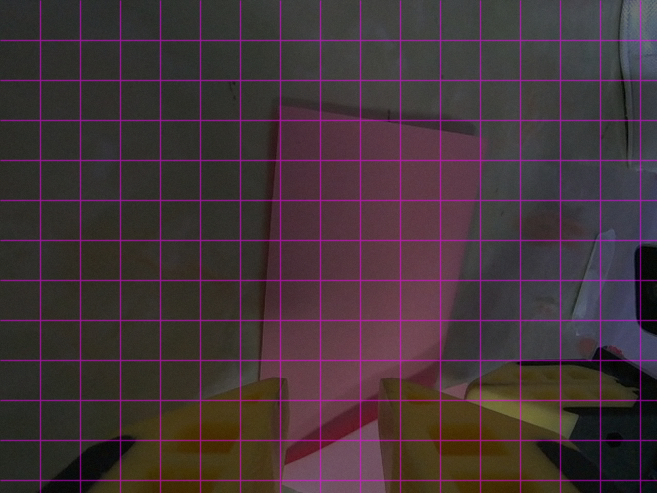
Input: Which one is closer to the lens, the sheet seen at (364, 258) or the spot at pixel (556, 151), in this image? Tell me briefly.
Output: Going with the sheet seen at (364, 258).
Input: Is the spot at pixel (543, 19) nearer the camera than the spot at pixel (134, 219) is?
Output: No
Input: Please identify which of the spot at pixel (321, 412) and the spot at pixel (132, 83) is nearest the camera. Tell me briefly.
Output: The spot at pixel (132, 83) is in front.
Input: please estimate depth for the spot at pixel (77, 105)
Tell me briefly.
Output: 6 cm, roughly.
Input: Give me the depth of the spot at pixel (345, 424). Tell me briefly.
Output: Close to 14 cm.
